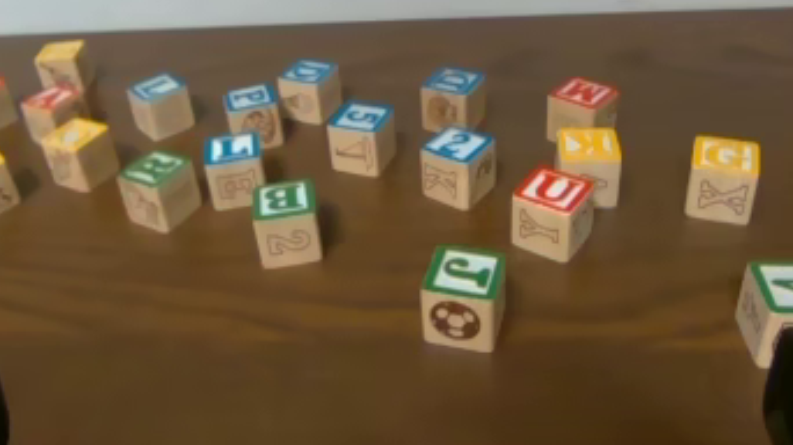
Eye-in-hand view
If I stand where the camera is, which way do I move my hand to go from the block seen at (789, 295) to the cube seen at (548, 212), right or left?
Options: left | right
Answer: left
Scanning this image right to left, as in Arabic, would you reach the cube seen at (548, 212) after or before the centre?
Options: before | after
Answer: before
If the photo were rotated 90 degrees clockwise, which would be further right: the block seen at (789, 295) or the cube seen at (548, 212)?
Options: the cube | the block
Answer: the cube
